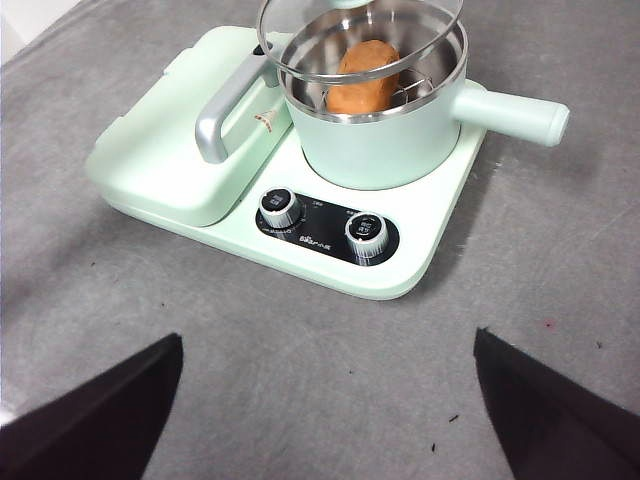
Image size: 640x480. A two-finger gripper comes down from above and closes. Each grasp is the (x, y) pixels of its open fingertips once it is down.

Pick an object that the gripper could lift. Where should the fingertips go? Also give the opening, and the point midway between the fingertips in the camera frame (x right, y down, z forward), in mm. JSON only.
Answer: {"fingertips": [[258, 230], [296, 190]], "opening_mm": 51, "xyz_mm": [-45, -25, 401]}

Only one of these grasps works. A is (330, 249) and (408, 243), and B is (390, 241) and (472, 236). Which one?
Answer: A

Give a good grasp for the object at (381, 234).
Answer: [[335, 244], [401, 231]]

